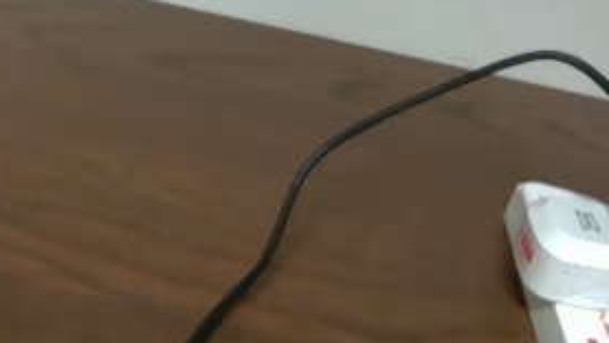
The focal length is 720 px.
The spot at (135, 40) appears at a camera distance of 541 mm.
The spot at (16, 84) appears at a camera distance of 457 mm.
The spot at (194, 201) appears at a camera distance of 396 mm.
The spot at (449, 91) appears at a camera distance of 563 mm.
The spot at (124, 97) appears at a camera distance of 470 mm.
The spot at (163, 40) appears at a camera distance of 550 mm.
